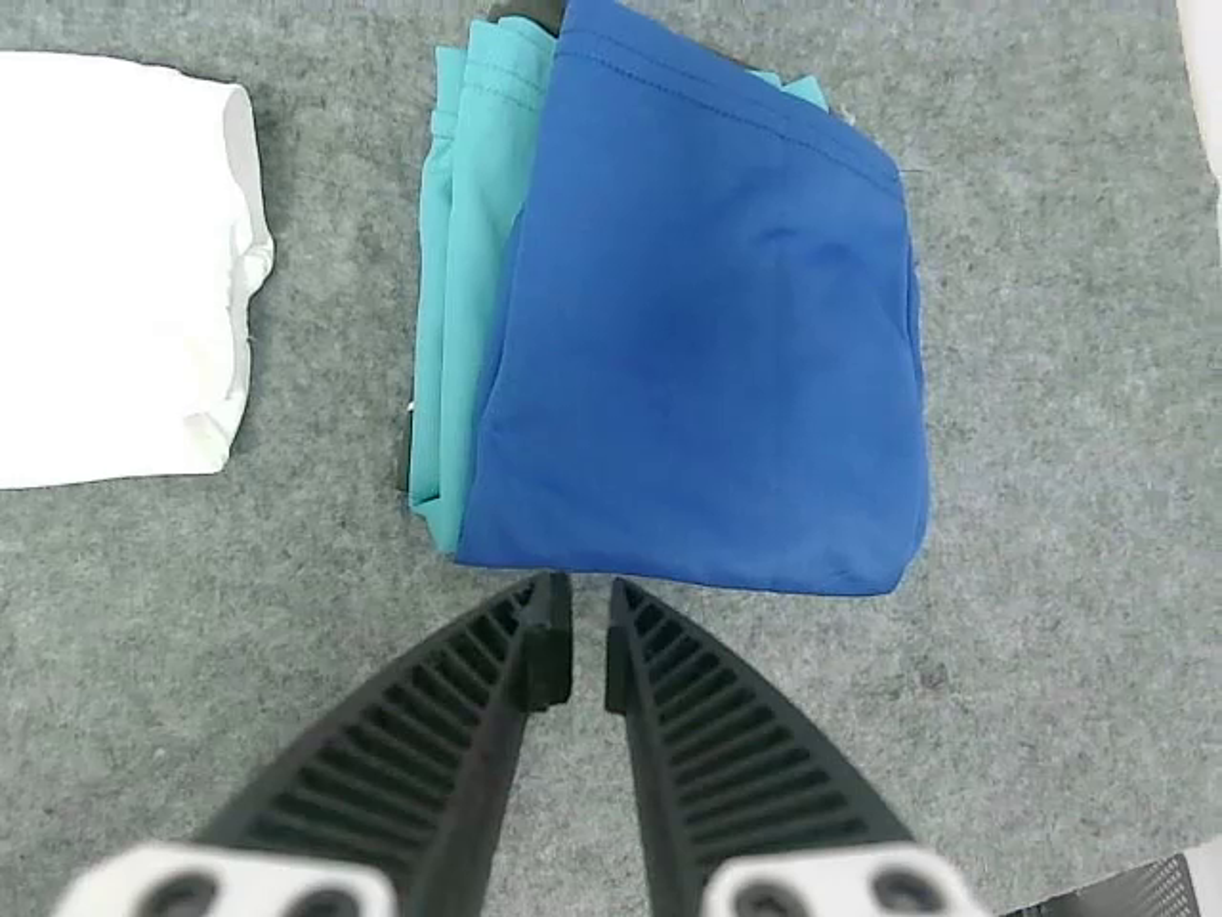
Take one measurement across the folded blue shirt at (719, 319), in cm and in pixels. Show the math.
Actual span ≈ 16.6 cm
Endpoints: (685, 580), (752, 78)
Apparent span = sqrt((752 - 685)^2 + (580 - 78)^2) = 506 px
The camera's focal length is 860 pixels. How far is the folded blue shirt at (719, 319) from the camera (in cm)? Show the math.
Distance from the camera = focal length * actual span / apparent span = 860 * 16.6 / 506 = 28.2 cm
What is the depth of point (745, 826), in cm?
8.4
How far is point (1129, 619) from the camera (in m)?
0.384
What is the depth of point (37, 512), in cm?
26.2
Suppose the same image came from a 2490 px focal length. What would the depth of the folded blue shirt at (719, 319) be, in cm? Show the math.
Distance from the camera = focal length * actual span / apparent span = 2490 * 16.6 / 506 = 81.7 cm
